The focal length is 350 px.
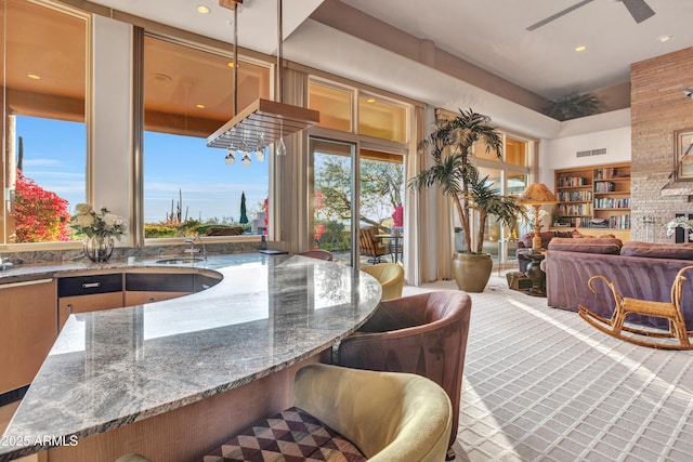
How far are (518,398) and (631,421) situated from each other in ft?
1.95

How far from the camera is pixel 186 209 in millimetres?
3803

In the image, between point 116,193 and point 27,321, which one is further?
point 116,193

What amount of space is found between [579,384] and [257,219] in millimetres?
3512

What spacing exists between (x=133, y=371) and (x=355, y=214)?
15.0ft

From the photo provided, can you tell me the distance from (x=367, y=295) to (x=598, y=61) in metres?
7.71

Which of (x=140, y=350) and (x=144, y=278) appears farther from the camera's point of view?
(x=144, y=278)

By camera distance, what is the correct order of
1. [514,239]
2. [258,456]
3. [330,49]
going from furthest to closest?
[514,239]
[330,49]
[258,456]

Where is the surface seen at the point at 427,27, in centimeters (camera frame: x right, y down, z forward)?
(123, -311, 529)

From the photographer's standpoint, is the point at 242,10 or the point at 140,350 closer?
the point at 140,350

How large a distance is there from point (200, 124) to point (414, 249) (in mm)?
3826

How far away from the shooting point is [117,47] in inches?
129

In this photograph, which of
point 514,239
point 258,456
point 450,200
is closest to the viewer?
point 258,456

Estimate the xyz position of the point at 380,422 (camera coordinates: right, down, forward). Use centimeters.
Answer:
(9, 51, 91)

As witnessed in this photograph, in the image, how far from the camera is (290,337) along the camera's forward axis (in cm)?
105

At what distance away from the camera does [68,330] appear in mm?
1135

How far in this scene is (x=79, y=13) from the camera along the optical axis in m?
3.17

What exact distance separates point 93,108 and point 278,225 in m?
2.15

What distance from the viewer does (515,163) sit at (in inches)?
332

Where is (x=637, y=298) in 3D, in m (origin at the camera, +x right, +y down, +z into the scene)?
(3.12, 0.72, 3.71)

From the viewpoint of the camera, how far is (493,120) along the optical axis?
7.01 meters

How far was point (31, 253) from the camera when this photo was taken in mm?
2867

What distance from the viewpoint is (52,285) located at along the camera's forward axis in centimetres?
247
